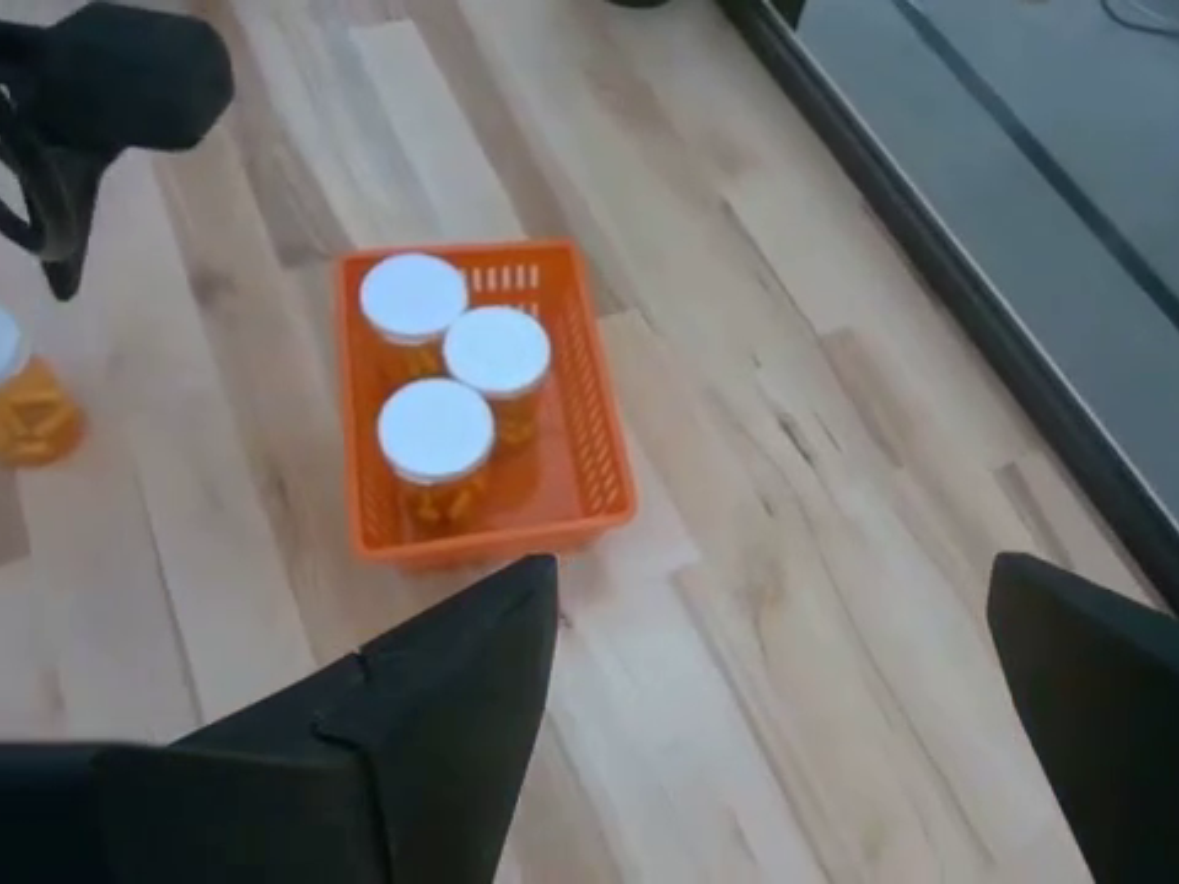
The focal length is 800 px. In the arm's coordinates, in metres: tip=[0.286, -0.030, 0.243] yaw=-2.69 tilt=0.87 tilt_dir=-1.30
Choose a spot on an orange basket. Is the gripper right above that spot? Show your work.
Orange basket: at (558, 492)
Going straight down, the gripper lands at: (593, 776)
Error right in the image ≈ -0.026 m
Error up in the image ≈ 0.128 m
Image right, in the arm's axes = (cos(yaw), sin(yaw)) = (cos(-2.69), sin(-2.69)) = (-0.900, -0.436)
Image up, in the arm's axes = (-sin(yaw), cos(yaw)) = (0.436, -0.900)
Move = error right × image right + error up × image up = -0.026 × (-0.900, -0.436) + 0.128 × (0.436, -0.900) = (0.079, -0.104) m
New position = tip + move = (0.286, -0.030) + (0.079, -0.104) = (0.365, -0.134) m
Length of the move = √(0.079² + (-0.104)²) = 0.131 m
Lined up (within 0.02 m)? 0.131 ≥ 0.02, so no
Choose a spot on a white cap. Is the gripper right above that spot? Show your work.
White cap: at (416, 286)
Going straight down, the gripper lands at: (593, 776)
Error right in the image ≈ -0.098 m
Error up in the image ≈ 0.191 m
Image right, in the arm's axes = (cos(yaw), sin(yaw)) = (cos(-2.69), sin(-2.69)) = (-0.900, -0.436)
Image up, in the arm's axes = (-sin(yaw), cos(yaw)) = (0.436, -0.900)
Move = error right × image right + error up × image up = -0.098 × (-0.900, -0.436) + 0.191 × (0.436, -0.900) = (0.171, -0.129) m
New position = tip + move = (0.286, -0.030) + (0.171, -0.129) = (0.457, -0.159) m
Length of the move = √(0.171² + (-0.129)²) = 0.214 m
Lined up (within 0.02 m)? 0.214 ≥ 0.02, so no
